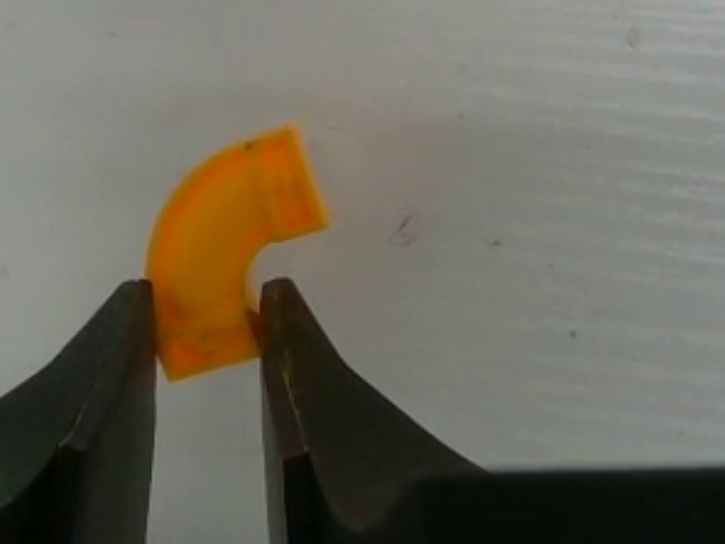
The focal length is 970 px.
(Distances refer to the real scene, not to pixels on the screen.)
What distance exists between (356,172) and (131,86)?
1.80 inches

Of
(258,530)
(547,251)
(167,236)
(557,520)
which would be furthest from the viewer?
(258,530)

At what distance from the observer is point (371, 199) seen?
0.577ft

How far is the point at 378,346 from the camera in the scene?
0.184 meters

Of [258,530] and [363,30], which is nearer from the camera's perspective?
[363,30]

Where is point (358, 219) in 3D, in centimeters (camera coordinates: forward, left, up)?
(17.7, 0.1, 1.0)

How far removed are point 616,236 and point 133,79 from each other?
0.298 feet

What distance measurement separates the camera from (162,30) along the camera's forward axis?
0.173m

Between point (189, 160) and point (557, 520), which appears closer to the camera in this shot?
point (557, 520)

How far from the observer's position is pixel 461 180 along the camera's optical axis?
0.172 meters

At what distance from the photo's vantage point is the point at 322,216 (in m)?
0.151

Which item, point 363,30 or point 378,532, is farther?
point 363,30

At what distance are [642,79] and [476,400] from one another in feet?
0.209

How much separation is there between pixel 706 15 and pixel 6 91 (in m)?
0.127

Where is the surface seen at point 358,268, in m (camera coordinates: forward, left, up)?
(0.180, 0.001, 0.001)

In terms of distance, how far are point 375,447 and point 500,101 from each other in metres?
0.095

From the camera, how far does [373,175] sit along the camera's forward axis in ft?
0.573

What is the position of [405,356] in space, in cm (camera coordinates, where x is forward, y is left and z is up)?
(18.3, -0.7, -1.5)

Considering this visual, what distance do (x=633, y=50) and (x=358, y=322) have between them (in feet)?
0.221

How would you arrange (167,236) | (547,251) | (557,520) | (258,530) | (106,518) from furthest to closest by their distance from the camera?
(258,530) → (547,251) → (167,236) → (106,518) → (557,520)

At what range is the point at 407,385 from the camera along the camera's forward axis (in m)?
0.185

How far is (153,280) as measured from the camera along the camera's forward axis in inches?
5.95

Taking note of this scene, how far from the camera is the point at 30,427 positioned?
0.089 meters
